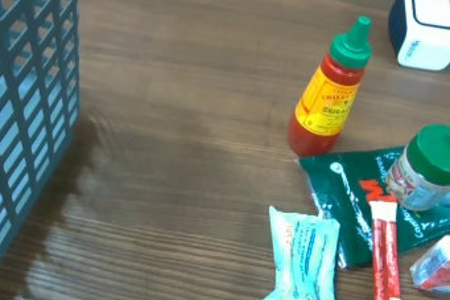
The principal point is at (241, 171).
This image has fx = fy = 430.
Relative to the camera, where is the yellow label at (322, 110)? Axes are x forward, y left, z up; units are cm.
(46.8, -8.9, 6.7)
